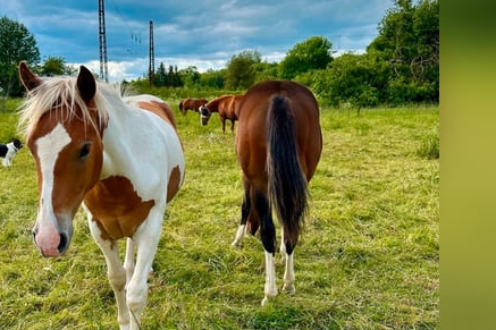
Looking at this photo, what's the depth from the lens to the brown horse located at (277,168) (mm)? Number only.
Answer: 2508
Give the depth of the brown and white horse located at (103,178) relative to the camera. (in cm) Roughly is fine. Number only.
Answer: 194
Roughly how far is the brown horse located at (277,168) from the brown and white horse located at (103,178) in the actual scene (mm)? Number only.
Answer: 1041
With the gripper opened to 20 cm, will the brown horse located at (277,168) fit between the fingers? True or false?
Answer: False
